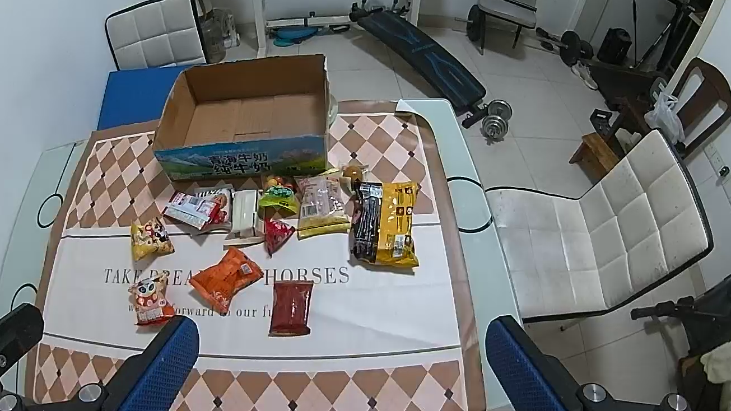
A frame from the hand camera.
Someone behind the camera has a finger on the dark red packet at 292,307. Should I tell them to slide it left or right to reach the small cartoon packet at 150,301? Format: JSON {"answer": "left"}
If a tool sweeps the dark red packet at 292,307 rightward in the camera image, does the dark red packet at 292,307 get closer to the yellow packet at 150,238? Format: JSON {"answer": "no"}
